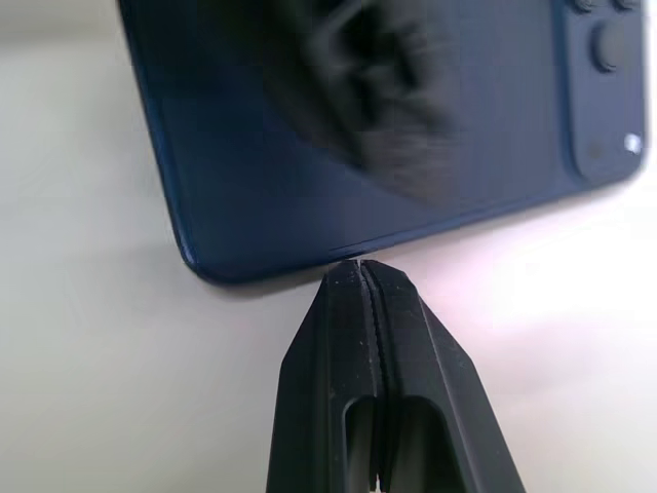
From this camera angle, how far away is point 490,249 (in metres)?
0.117

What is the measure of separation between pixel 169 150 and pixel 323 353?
57 mm

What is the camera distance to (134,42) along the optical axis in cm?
8.5

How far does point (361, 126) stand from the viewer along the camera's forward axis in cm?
6.8

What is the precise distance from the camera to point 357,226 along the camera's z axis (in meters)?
0.100

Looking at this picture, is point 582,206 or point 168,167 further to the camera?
point 582,206

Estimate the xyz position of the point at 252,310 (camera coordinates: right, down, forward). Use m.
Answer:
(-0.016, 0.015, 0.094)

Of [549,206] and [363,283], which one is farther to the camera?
[549,206]

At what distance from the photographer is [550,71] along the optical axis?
121 mm

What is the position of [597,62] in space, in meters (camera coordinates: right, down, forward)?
(0.086, -0.058, 0.125)

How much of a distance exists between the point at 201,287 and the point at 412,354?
53 mm

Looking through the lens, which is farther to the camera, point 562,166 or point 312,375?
point 562,166

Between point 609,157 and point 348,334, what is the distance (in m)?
0.119

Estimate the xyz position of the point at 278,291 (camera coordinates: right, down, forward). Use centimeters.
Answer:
(-1.1, 1.1, 9.6)

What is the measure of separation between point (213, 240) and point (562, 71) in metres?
0.115

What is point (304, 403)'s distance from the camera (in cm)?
5.8

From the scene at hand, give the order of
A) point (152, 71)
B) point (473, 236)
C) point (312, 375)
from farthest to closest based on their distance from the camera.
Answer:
point (473, 236) → point (152, 71) → point (312, 375)

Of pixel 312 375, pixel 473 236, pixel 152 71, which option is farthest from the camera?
pixel 473 236

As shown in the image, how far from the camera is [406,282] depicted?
0.077m

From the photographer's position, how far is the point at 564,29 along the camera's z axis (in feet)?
0.395

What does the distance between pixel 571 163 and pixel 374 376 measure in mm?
107

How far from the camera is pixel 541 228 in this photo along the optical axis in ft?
0.413
